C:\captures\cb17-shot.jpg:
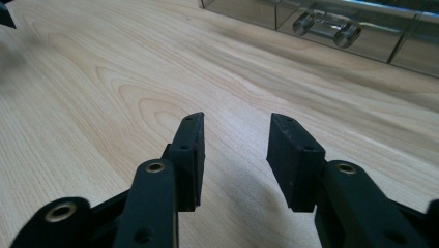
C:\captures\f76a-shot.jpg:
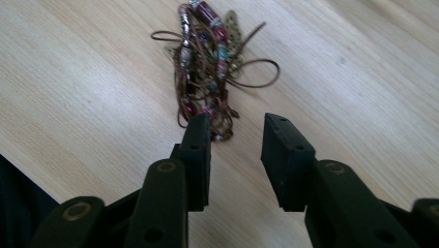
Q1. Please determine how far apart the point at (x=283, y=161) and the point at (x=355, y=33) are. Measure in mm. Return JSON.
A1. {"result_mm": 101}

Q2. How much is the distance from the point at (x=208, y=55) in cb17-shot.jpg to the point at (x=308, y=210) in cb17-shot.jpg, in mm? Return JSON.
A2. {"result_mm": 158}

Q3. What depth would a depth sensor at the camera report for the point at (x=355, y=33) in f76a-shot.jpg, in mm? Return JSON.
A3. {"result_mm": 131}

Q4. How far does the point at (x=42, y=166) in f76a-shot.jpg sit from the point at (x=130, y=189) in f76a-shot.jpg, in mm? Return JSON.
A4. {"result_mm": 59}

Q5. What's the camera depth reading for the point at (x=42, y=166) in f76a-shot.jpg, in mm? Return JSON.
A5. {"result_mm": 144}

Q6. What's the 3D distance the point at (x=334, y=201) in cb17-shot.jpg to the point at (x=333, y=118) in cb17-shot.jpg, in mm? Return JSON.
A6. {"result_mm": 92}

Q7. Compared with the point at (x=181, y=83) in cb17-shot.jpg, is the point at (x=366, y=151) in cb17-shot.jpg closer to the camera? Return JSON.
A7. {"result": true}

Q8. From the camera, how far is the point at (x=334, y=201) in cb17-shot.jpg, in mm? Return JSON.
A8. {"result_mm": 60}

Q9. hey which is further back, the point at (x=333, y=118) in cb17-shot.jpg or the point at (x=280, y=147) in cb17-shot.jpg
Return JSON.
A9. {"result": "point at (x=333, y=118) in cb17-shot.jpg"}

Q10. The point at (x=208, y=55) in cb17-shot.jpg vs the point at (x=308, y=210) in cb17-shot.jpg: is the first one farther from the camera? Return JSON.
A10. {"result": true}

